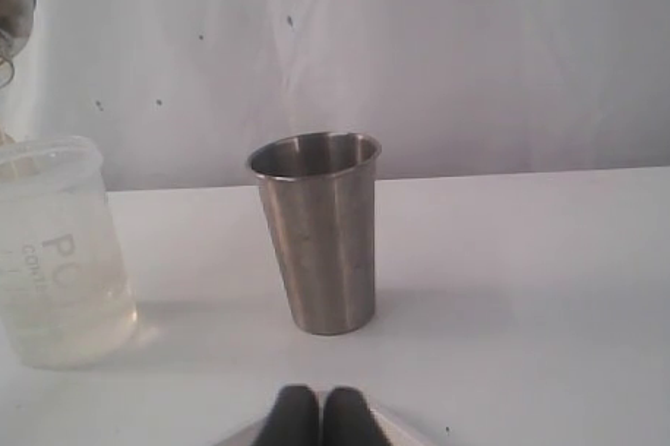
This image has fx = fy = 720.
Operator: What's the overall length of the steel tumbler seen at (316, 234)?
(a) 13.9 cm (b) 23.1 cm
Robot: a
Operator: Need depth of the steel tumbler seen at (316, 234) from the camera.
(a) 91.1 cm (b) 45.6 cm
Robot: b
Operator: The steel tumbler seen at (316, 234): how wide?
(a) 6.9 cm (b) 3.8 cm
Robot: a
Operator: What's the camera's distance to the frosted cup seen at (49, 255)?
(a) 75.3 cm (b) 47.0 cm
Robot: b
